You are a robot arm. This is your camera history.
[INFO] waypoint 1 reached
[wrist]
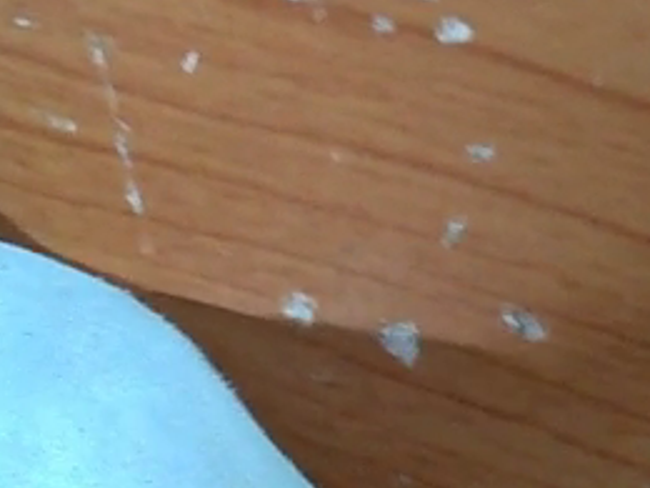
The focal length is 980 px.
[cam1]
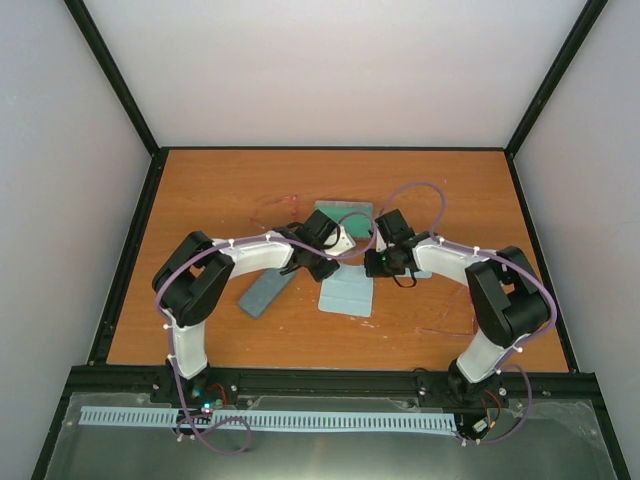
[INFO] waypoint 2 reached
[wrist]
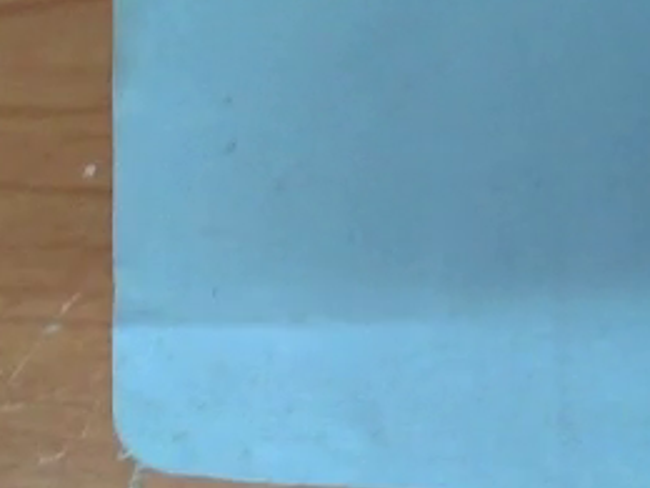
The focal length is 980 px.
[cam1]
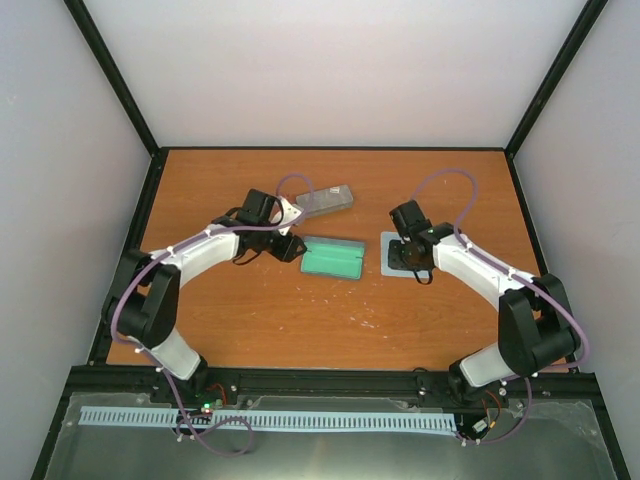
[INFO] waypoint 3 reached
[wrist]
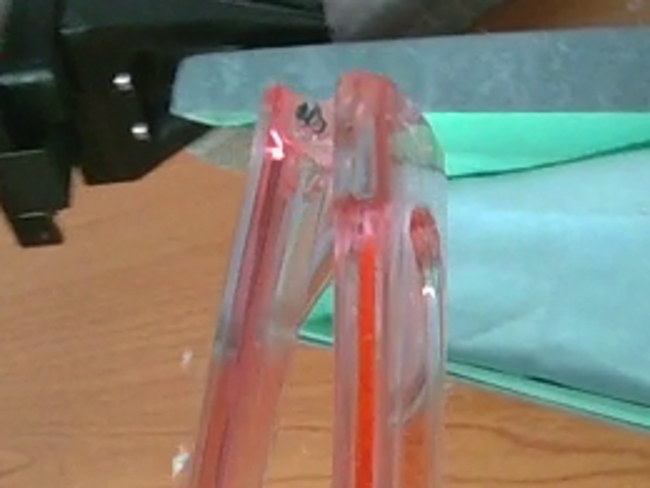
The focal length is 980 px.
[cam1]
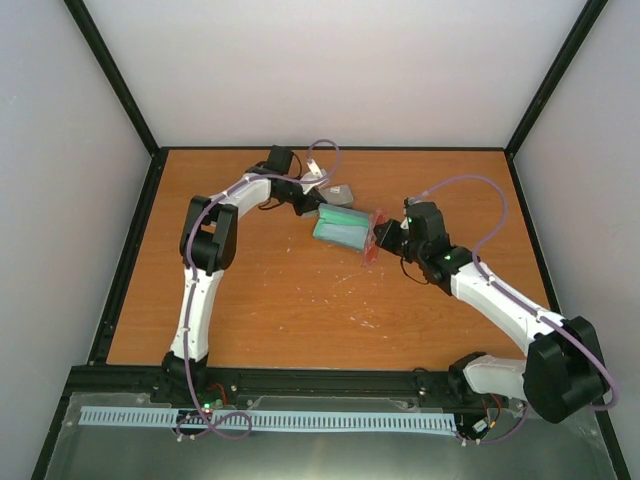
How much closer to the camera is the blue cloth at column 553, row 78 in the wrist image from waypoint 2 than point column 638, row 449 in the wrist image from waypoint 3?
3.7 in
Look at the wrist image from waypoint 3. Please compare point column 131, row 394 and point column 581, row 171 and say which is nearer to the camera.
point column 581, row 171
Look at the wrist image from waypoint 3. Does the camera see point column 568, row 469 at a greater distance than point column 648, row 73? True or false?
true
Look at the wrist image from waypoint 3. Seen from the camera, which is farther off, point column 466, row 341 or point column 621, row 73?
point column 466, row 341
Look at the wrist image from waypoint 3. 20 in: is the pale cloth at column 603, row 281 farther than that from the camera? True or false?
false
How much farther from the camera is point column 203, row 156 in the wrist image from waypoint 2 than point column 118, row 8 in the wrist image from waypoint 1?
1.7 in
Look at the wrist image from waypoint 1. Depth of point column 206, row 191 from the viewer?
4.5 in
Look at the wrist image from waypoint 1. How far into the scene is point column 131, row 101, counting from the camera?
4.6 in
